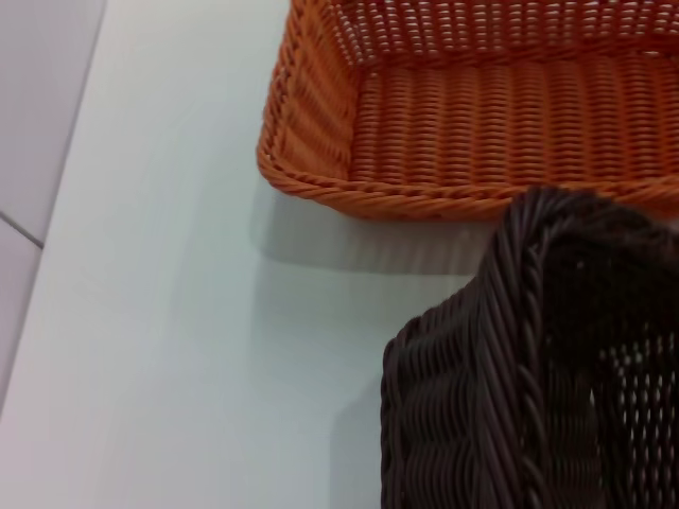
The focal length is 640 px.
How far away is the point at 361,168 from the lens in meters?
0.47

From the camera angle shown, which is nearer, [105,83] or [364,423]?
[364,423]

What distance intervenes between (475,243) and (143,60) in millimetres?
346

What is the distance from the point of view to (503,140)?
0.46 m

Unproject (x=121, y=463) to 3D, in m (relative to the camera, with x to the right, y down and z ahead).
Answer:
(-0.134, 0.132, 0.415)

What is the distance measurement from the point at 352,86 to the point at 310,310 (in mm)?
182

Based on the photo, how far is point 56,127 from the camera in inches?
21.12

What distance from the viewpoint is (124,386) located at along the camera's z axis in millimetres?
440

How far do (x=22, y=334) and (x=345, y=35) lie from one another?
0.33 metres

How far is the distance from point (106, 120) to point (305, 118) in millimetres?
222

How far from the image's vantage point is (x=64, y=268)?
49.8 cm

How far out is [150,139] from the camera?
0.54m

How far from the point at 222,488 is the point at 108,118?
33.3cm

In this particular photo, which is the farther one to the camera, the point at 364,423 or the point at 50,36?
the point at 50,36

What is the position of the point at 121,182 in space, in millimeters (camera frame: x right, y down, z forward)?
(-170, -60, 524)

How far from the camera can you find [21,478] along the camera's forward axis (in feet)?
1.40

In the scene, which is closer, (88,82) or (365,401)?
(365,401)

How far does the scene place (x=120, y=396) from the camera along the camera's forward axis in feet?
1.44

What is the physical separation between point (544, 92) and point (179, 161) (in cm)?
28.2

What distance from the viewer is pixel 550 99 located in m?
0.46

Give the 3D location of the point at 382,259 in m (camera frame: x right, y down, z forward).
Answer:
(0.034, 0.001, 0.441)
